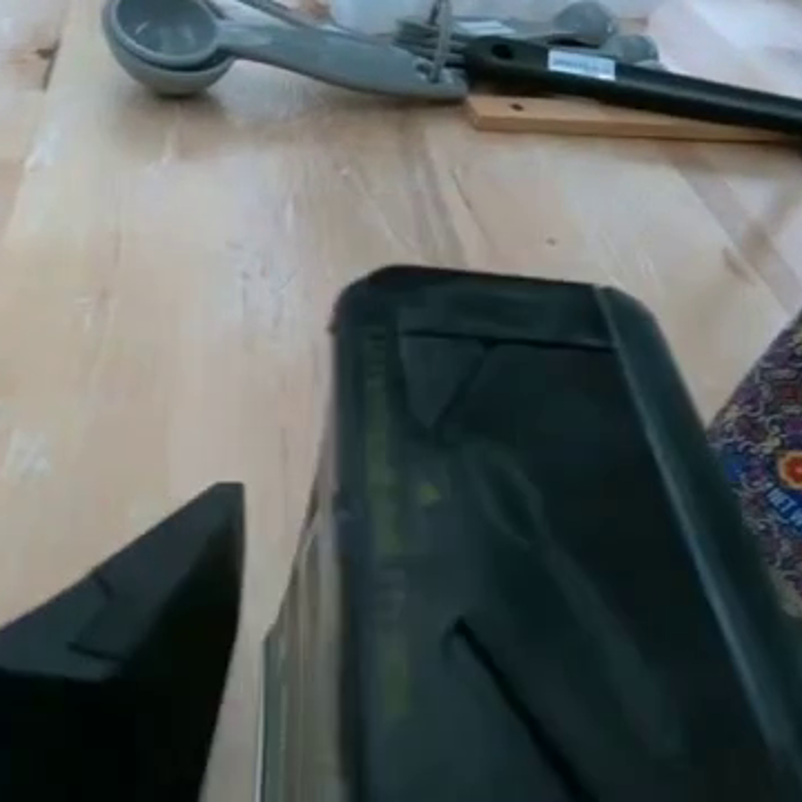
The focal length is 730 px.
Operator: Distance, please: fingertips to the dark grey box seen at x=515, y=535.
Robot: Around 58 millimeters
